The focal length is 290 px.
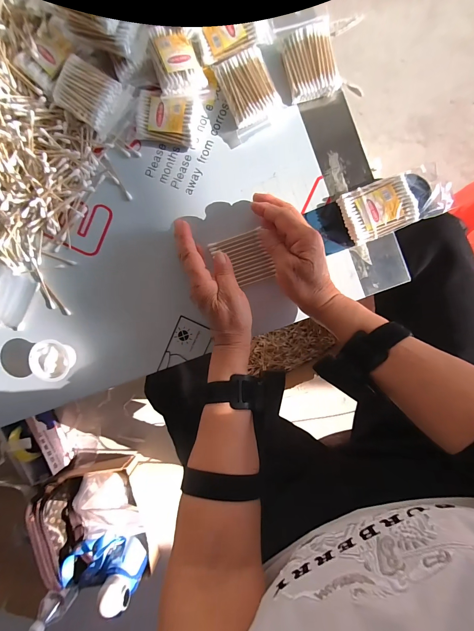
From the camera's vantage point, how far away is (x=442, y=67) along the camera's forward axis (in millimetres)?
755

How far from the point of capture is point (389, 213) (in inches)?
13.53

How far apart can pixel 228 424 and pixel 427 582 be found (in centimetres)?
17.6

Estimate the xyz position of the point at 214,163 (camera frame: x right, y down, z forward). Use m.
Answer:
(-0.029, -0.194, 0.374)

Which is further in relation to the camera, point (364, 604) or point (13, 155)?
point (13, 155)

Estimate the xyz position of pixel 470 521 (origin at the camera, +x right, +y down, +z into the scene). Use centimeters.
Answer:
(13.0, 11.5, 16.3)

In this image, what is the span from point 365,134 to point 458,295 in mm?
686

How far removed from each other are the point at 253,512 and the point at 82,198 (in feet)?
1.373

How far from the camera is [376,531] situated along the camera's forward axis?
7.34 inches

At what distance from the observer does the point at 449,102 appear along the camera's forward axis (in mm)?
771

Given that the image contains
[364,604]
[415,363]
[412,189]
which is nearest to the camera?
[364,604]

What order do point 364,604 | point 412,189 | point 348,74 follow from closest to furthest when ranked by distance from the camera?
point 364,604 < point 412,189 < point 348,74

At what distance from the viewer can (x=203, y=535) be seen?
240mm

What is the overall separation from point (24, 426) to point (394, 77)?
138.1cm

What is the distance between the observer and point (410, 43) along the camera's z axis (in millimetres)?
776

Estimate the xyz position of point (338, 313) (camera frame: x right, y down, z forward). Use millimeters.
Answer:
(103, -3, 298)

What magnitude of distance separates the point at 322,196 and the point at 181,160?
0.185m

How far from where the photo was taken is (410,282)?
370 mm

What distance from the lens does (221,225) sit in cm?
37.8

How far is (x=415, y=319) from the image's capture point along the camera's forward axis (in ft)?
1.187

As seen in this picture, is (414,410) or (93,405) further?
(93,405)

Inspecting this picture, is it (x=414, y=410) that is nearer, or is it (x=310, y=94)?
(x=414, y=410)

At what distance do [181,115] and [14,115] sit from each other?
20.6cm
